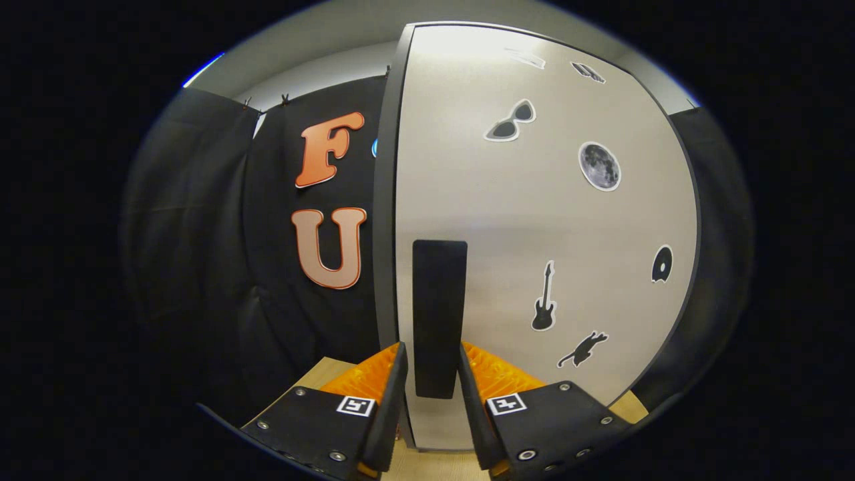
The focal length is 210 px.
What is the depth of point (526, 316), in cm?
14.3
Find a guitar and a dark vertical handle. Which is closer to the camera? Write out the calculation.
Guitar: at (544, 306), depth ≈ 13.9 cm
Dark vertical handle: at (437, 254), depth ≈ 10.7 cm
Compare the depths: 10.7 < 13.9
Closer to the camera: dark vertical handle
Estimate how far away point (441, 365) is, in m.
0.116
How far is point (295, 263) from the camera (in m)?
0.591
